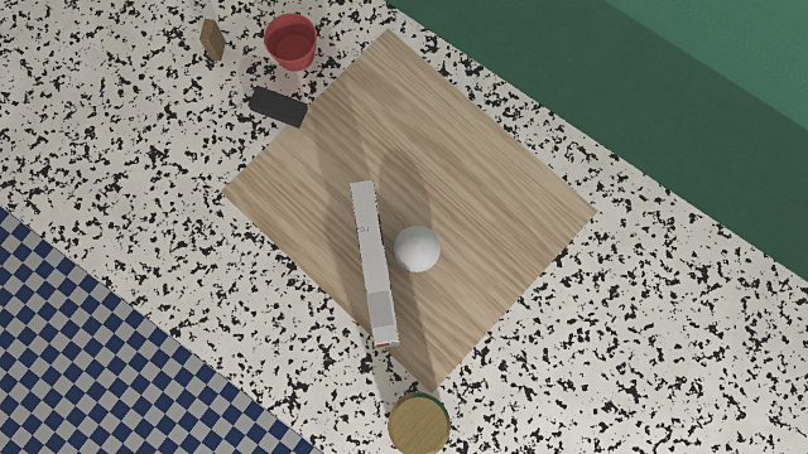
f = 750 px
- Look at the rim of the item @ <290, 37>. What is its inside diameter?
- 2.5 inches.
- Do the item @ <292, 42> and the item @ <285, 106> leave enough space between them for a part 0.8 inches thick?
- Yes.
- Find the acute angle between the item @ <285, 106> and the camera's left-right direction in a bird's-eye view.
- 21°.
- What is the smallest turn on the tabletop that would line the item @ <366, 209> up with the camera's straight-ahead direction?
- 8°.
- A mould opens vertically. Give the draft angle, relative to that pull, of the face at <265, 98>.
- 90°.
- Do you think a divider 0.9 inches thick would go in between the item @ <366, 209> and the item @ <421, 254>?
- No.
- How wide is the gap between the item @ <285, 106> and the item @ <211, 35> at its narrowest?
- 2.7 inches.
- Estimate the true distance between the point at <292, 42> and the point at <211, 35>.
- 4.2 inches.
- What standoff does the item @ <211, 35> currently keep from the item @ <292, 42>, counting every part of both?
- 2.4 inches.
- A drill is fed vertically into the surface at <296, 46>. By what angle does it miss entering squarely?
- 0°.
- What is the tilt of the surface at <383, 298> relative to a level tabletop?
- 0°.
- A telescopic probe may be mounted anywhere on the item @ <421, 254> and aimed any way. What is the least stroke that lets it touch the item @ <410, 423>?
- 5.6 inches.
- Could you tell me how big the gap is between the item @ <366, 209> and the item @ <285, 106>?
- 4.9 inches.
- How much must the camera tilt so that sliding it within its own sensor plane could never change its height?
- 12°.
